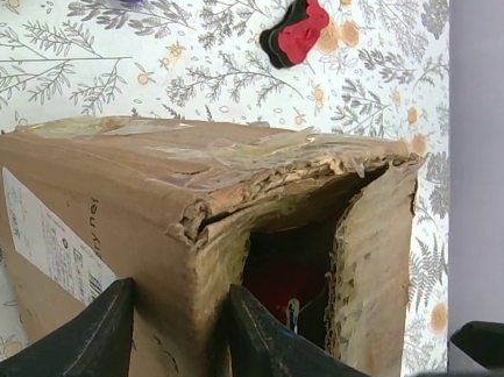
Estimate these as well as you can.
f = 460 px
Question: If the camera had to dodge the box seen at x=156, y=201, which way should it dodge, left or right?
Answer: Right.

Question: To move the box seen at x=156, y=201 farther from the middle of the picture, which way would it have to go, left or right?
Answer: Left.

